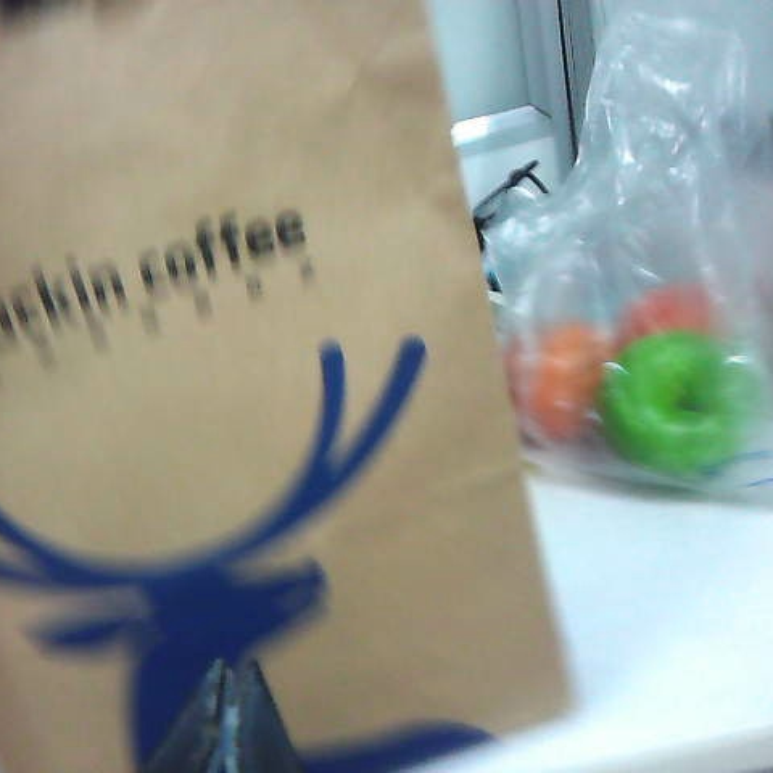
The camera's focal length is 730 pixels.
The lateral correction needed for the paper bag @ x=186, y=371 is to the left.
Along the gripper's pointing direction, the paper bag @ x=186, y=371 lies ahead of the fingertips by 5 inches.
